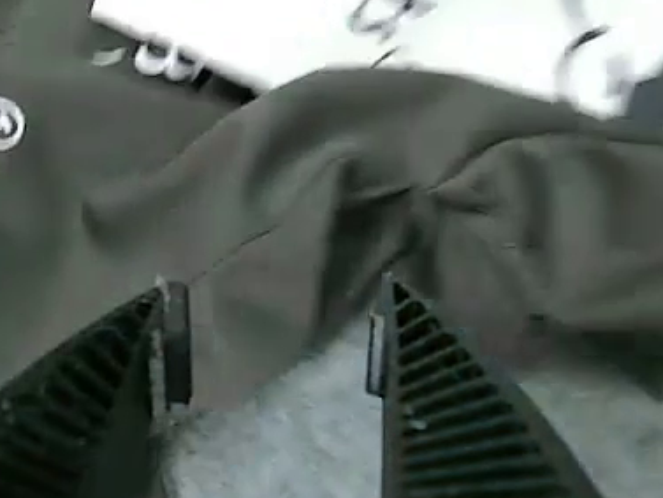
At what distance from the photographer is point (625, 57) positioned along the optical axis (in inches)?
9.22

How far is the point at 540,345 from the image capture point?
228 mm

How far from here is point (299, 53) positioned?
0.761 ft

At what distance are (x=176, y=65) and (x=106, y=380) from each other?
14.5 centimetres

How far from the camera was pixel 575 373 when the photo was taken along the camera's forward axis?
236 millimetres

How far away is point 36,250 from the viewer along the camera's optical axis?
22.3cm

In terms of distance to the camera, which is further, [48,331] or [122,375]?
[48,331]

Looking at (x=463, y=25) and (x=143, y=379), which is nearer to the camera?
(x=143, y=379)

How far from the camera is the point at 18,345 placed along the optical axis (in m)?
0.219

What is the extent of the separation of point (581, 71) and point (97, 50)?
0.140 meters

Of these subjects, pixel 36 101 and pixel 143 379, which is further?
pixel 36 101

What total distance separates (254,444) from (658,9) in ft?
0.546

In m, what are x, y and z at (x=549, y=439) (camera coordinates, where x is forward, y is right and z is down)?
(0.099, 0.025, 0.022)

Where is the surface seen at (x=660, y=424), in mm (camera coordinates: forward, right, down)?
(245, 90, 48)

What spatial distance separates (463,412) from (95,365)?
0.158 ft

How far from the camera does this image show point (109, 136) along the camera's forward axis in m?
0.228

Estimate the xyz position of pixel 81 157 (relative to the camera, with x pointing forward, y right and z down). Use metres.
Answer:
(0.227, -0.073, -0.027)

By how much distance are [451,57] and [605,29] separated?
0.043m

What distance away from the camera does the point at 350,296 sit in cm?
22.1

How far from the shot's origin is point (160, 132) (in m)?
0.229

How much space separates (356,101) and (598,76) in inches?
2.88
